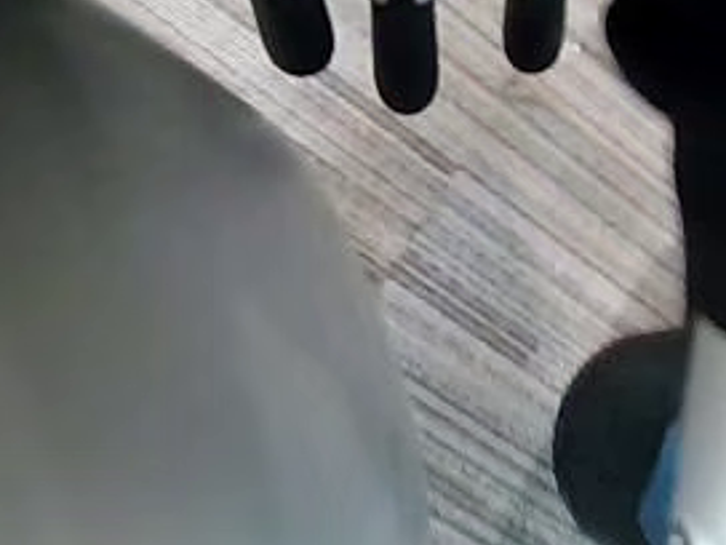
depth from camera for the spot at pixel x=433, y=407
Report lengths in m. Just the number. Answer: 0.560
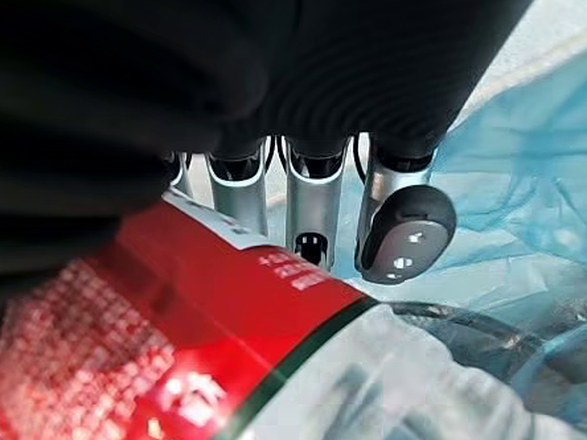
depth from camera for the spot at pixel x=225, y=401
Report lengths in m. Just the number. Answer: 0.059
